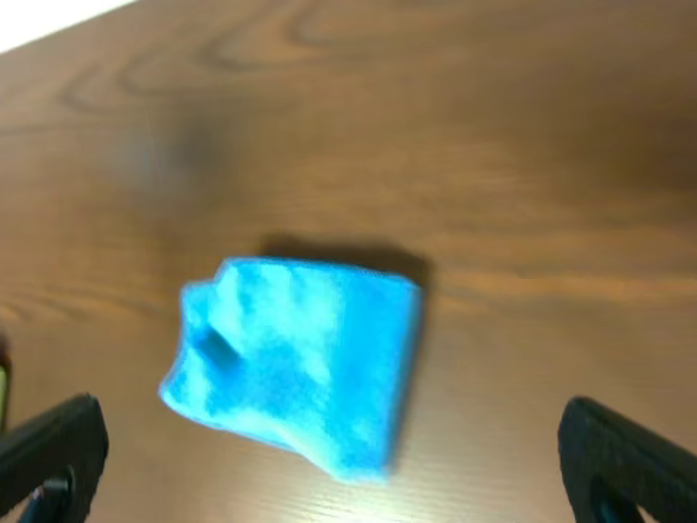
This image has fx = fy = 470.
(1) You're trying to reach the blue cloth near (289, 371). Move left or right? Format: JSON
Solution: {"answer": "left"}
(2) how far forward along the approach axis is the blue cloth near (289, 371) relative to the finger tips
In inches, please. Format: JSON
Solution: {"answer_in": 6.4}
